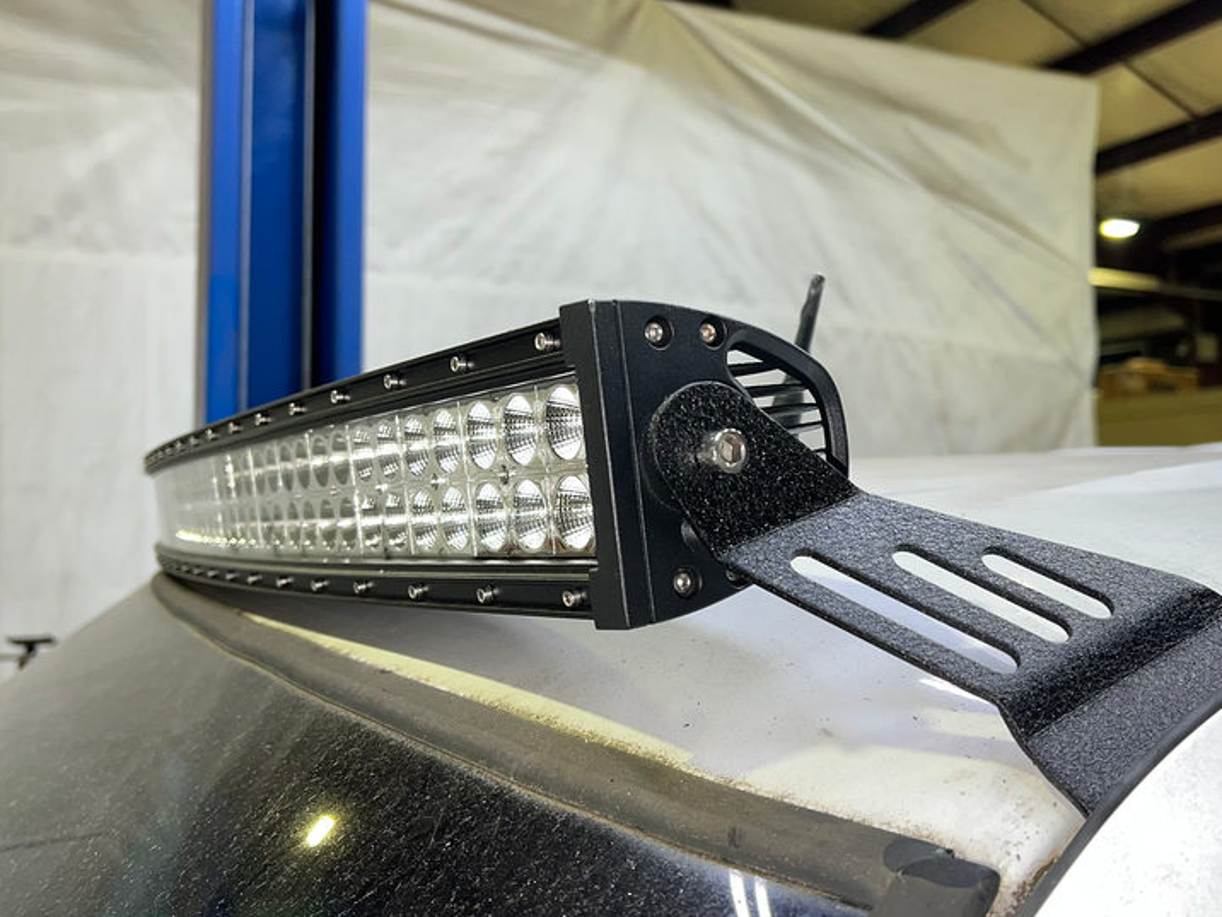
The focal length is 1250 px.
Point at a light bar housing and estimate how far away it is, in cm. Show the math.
Position in the image: (613, 463)
Opposite edges: (162, 542), (838, 405)
Size in the image = √((838 − 162)² + (542 − 405)²) = 690 px
True size ≈ 23.9 cm
Depth = focal length × true size ÷ size in the image = 1250 × 23.9 ÷ 690 = 43.3 cm
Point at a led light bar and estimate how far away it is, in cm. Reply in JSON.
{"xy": [681, 521], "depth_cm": 42.1}
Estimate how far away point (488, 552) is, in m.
0.482
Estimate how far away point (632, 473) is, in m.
0.406
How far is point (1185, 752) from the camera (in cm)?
37.0
